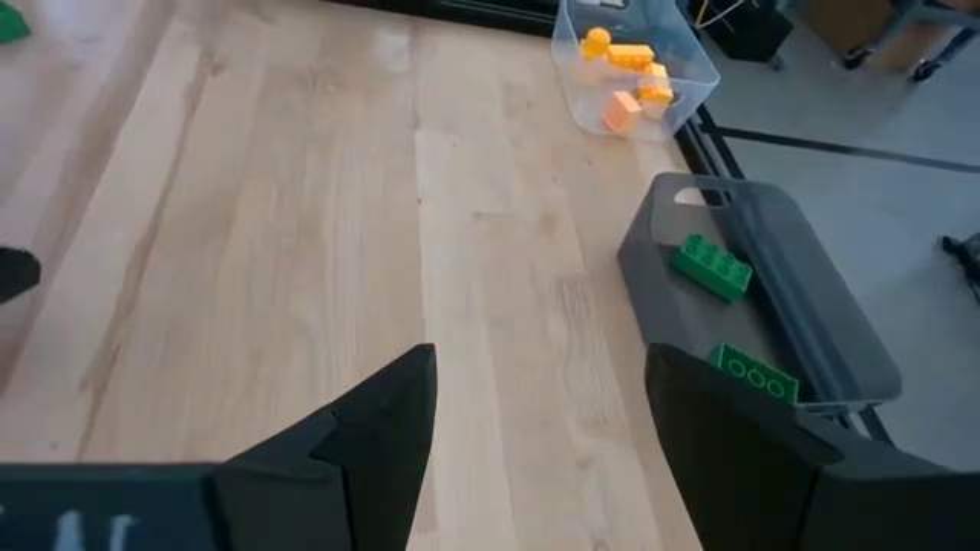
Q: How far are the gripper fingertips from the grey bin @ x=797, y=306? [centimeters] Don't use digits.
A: thirty-eight centimetres
